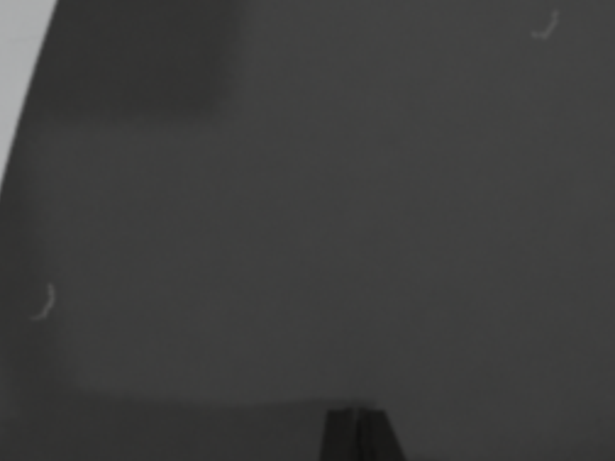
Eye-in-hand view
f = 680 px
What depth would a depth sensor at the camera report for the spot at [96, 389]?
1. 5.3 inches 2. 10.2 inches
1
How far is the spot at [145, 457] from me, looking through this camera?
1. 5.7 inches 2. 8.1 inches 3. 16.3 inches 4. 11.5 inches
1
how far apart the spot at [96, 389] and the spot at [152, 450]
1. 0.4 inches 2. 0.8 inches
2
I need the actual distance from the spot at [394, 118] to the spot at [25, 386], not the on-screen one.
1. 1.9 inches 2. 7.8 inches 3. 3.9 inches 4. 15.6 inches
3
